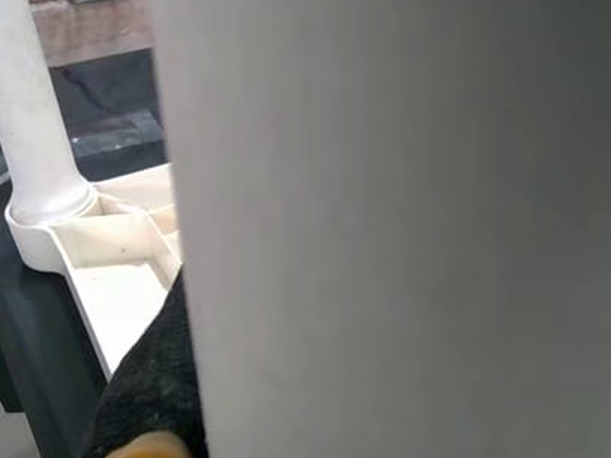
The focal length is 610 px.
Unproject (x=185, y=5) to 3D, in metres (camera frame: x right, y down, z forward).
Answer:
(-0.012, -0.022, 0.059)

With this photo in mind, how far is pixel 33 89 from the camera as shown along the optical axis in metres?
0.35

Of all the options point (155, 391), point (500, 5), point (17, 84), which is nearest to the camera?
point (500, 5)

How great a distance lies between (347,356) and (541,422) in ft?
0.07

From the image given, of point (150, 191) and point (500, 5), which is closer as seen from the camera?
point (500, 5)

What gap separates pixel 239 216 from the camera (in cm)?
6.3

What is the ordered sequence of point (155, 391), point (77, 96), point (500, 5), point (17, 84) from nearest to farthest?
point (500, 5)
point (155, 391)
point (17, 84)
point (77, 96)

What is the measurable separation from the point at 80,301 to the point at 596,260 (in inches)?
12.19

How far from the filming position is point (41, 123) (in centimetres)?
35.6

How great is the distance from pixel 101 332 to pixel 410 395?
0.894 ft

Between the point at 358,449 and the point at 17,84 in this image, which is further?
the point at 17,84

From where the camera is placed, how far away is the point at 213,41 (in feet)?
0.19

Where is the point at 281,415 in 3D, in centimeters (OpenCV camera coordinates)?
(-0.3, 2.0, 6.8)

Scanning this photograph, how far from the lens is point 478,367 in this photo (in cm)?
6.2

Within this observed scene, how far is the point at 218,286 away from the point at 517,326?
0.103ft

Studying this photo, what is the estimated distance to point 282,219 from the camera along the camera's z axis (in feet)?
0.20

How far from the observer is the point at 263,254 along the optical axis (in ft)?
0.21

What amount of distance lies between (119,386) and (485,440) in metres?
0.04

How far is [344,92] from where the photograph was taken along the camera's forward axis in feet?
0.18

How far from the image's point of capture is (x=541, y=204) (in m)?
0.06

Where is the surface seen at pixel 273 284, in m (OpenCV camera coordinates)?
(-0.003, 0.006, 0.064)

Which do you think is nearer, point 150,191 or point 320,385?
point 320,385

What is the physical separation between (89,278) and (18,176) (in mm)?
77
